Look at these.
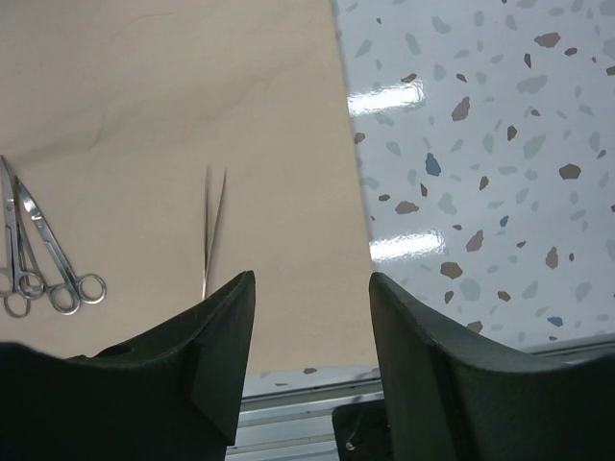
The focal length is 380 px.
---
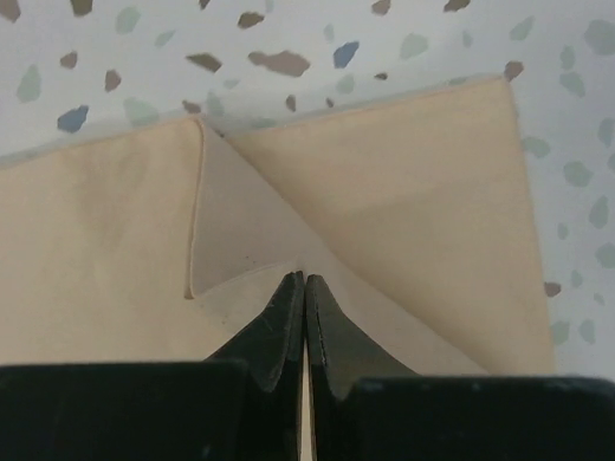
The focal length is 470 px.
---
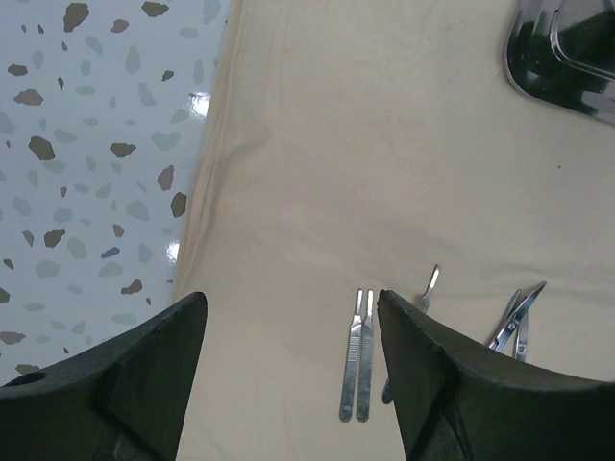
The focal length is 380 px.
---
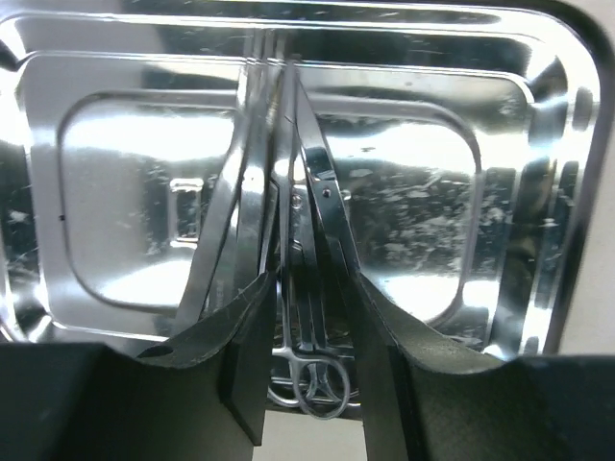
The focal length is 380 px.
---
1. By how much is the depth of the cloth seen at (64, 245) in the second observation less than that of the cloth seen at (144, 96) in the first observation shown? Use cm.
7.5
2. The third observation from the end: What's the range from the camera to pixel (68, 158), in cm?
24.8
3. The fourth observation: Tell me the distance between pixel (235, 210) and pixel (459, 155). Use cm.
8.9
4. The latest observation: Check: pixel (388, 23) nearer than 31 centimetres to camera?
Yes
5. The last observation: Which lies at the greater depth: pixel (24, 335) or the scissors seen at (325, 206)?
pixel (24, 335)
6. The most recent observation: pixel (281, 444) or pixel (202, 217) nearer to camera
pixel (202, 217)
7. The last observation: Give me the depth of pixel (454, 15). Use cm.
13.0
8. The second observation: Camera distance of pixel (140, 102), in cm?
24.3
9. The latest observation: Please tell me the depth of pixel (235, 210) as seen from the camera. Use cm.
15.1
